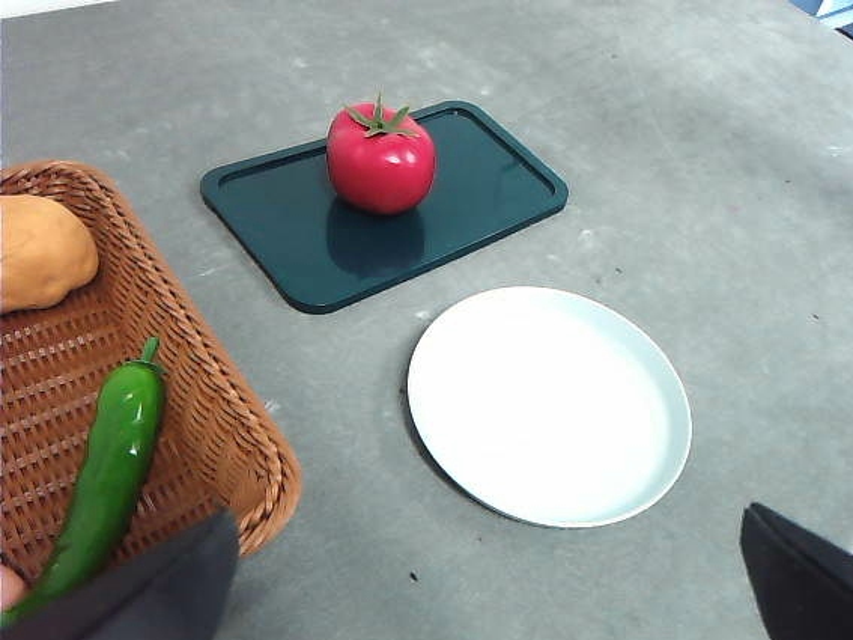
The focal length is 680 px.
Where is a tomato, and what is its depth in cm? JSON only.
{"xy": [382, 158], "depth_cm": 49.4}
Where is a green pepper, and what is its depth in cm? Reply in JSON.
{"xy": [107, 475], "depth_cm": 33.6}
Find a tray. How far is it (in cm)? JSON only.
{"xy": [482, 190], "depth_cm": 58.5}
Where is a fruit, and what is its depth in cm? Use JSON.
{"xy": [42, 250], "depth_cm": 38.3}
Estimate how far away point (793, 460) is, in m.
0.47
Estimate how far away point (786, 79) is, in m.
0.83
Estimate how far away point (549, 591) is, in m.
0.38
